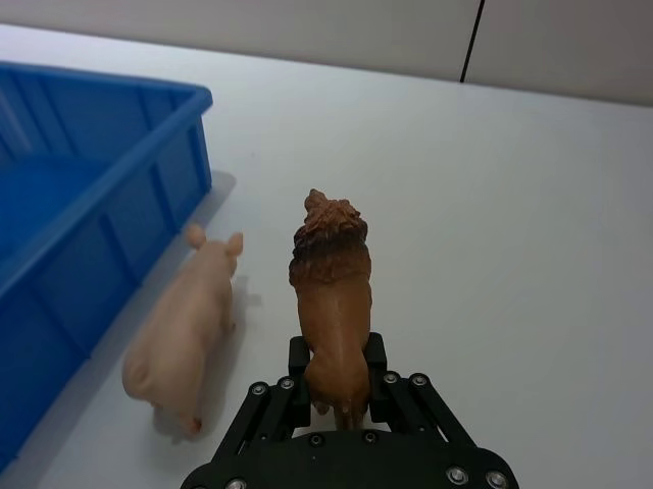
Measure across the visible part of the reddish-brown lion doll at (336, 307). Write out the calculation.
True size ≈ 2.8 cm
Endpoints: (298, 309), (370, 307)
Size in the image = √((370 − 298)² + (309 − 307)²) = 72 px
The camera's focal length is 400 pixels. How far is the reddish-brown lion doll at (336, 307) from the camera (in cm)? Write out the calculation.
Distance from the camera = focal length × true size ÷ size in the image = 400 × 2.8 ÷ 72 = 15.6 cm
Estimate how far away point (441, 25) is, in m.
0.435
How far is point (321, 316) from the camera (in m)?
0.153
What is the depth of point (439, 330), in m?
0.223
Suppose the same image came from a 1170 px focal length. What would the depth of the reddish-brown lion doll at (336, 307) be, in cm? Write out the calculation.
Distance from the camera = focal length × true size ÷ size in the image = 1170 × 2.8 ÷ 72 = 45.5 cm
